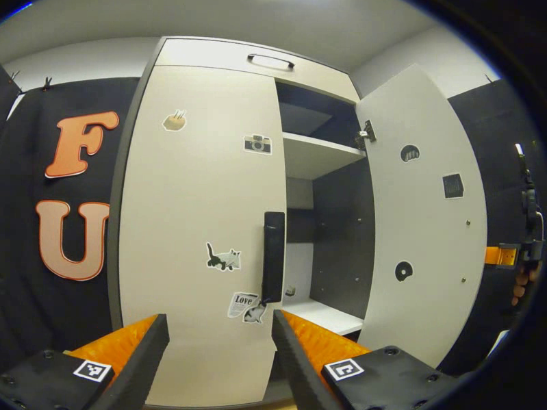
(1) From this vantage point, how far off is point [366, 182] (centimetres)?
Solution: About 51.9 centimetres from the camera.
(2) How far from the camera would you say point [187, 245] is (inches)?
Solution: It's 11.2 inches away.
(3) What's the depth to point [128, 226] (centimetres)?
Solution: I'd estimate 25.4 centimetres.
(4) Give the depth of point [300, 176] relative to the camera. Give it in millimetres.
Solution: 712 millimetres from the camera.
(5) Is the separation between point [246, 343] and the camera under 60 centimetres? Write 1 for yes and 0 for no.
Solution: 1
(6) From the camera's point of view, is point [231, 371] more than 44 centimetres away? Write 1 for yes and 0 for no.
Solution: 0
